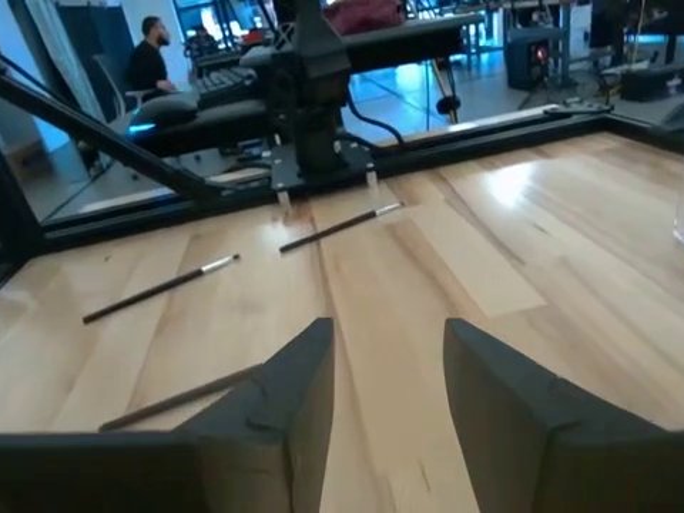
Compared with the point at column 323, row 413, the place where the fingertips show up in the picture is higher.
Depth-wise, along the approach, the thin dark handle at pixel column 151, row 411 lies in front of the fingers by 12.9 centimetres.
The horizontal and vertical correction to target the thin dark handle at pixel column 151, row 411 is 12.8 centimetres left and 12.6 centimetres down.
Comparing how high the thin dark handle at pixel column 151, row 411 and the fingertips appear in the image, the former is lower.
